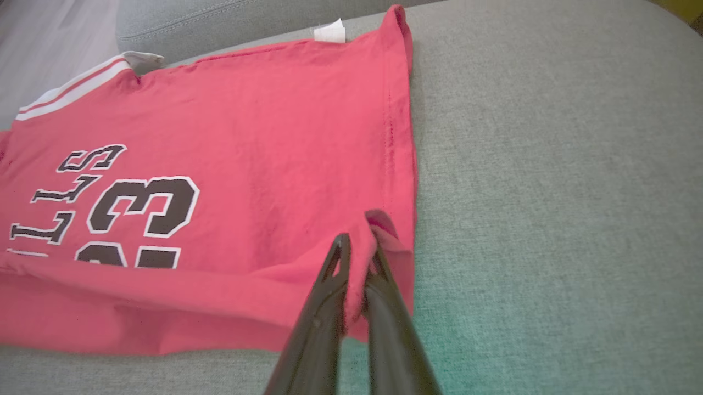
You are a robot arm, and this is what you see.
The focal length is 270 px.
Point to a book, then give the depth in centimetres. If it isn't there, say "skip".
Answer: skip
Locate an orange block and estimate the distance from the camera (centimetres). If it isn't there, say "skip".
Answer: skip
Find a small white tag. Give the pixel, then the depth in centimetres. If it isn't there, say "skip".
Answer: (330,33), 22.3 centimetres
